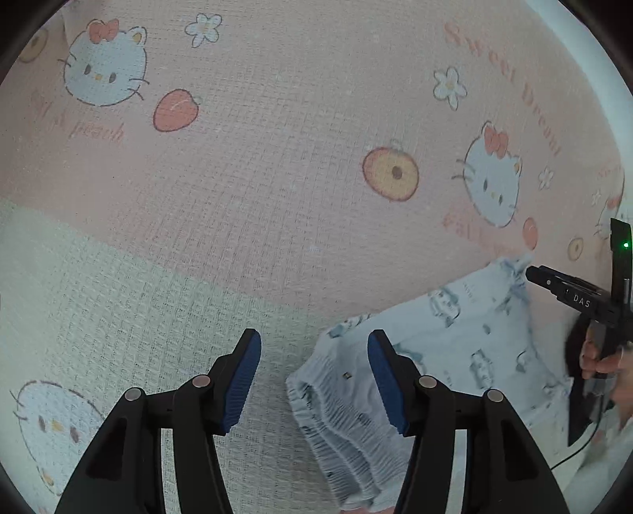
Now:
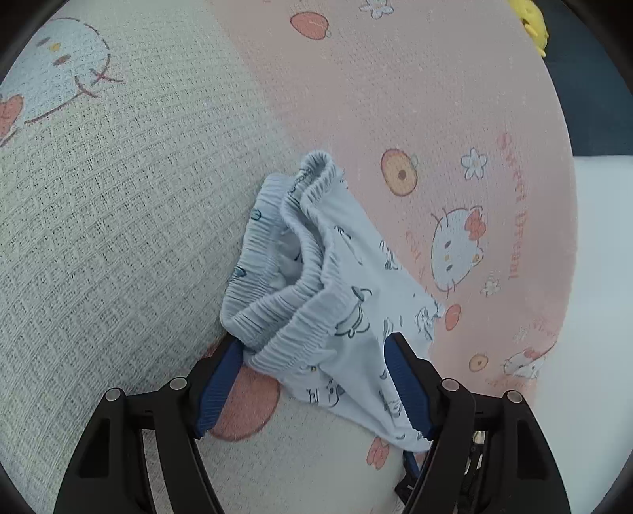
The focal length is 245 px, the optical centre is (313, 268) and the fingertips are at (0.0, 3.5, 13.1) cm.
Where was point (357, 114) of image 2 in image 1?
[303, 155]
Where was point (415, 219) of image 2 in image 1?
[441, 200]
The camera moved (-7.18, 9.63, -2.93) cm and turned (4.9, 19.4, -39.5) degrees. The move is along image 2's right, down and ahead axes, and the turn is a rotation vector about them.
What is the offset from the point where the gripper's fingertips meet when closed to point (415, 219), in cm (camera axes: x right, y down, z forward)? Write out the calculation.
Same point in image 1: (441, 200)
Lens distortion: too large to triangulate
Depth ≈ 32.4 cm
Right of the camera ≈ 14.5 cm
Down from the camera ≈ -7.1 cm
Offset = (right, down, depth) - fingertips = (14.5, -7.1, 32.4) - (0.0, 3.5, 13.1) = (14.5, -10.6, 19.3) cm
Between the fingers? no
